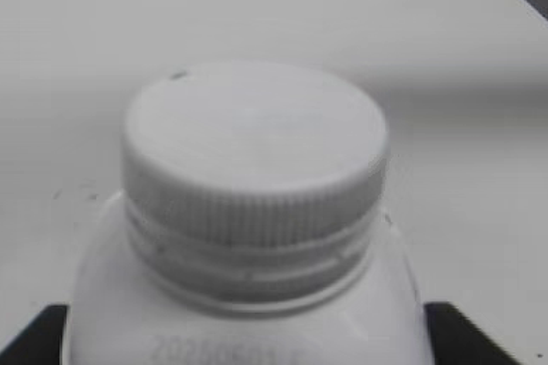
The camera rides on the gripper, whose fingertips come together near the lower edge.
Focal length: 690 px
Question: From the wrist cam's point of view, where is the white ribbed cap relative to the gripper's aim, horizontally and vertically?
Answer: 0 mm right and 42 mm up

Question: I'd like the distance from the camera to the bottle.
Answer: 96 mm

